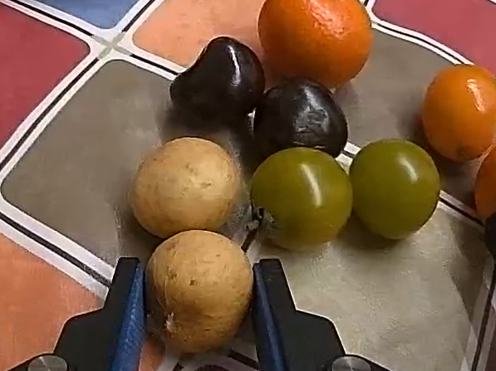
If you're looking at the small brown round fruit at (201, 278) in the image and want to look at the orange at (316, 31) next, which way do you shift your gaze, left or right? right
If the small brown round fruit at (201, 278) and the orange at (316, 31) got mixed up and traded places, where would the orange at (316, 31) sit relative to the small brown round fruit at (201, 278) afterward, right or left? left
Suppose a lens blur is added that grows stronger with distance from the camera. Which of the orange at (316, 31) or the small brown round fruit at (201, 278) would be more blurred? the orange
